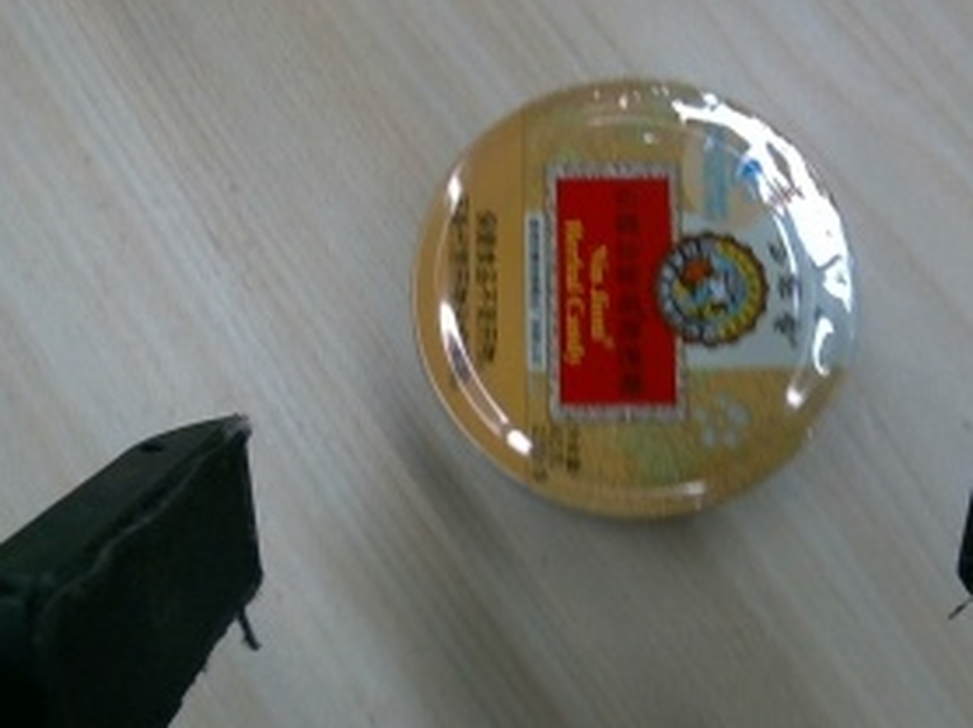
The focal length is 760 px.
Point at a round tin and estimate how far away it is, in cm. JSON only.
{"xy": [638, 281], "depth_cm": 11.6}
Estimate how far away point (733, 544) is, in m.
0.14
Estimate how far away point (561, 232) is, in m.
0.12
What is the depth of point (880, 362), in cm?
14.0
